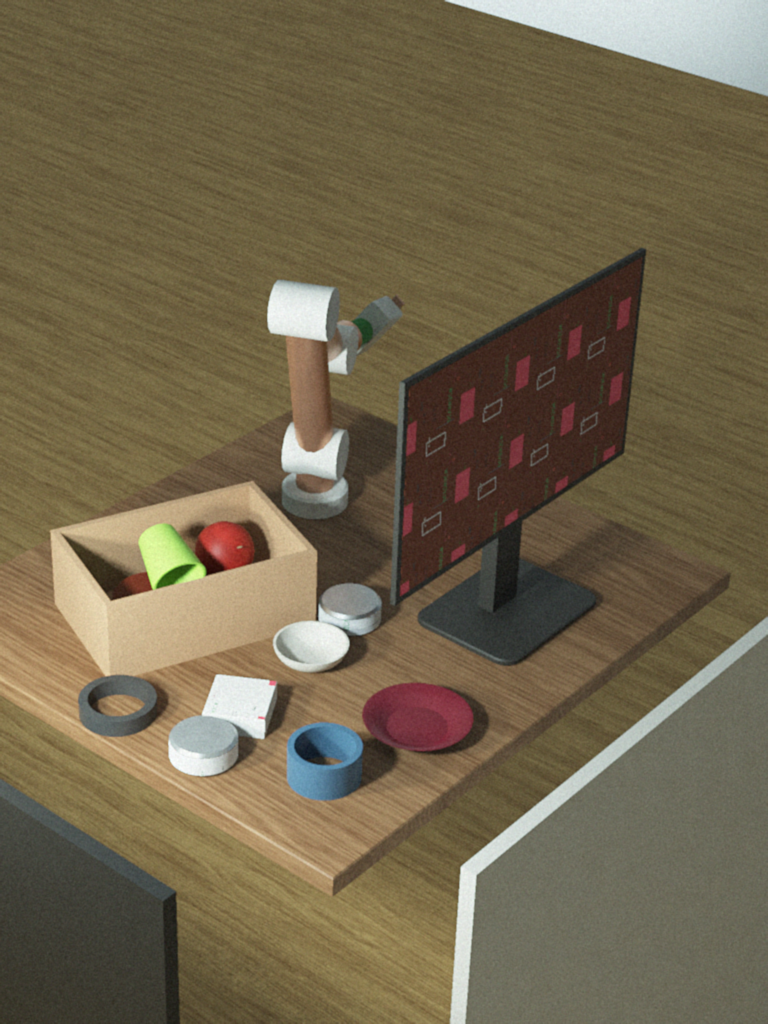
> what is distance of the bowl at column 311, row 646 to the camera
approximately 2.80 m
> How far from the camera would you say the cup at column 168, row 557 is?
approximately 2.75 m
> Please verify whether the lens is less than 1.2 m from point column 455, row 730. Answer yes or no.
no
